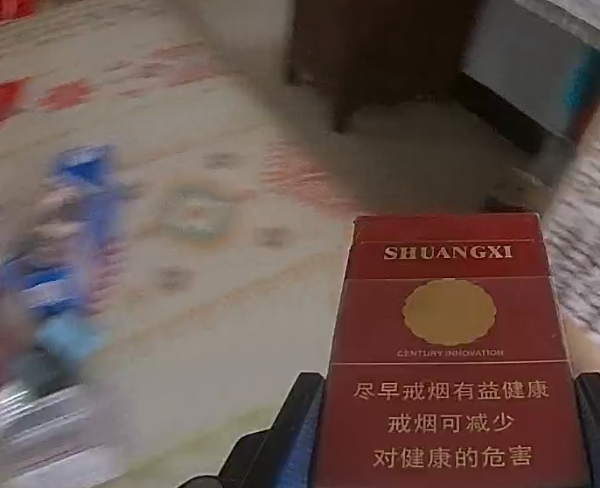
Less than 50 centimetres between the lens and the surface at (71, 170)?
yes

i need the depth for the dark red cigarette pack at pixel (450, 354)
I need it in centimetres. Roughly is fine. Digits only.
11

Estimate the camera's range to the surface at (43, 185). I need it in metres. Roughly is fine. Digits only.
0.38

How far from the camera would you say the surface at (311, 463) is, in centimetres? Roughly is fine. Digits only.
10

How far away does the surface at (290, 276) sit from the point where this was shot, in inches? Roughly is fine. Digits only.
13

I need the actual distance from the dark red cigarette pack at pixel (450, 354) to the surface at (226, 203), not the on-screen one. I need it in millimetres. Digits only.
286

